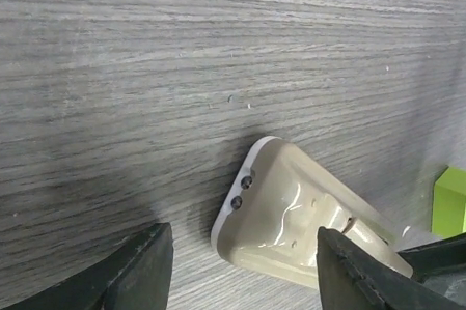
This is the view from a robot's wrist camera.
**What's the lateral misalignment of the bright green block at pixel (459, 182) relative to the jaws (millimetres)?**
Right: 151 mm

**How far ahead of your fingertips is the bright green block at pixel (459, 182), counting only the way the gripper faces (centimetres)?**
11.8 cm

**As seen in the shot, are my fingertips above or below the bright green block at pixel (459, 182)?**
Below

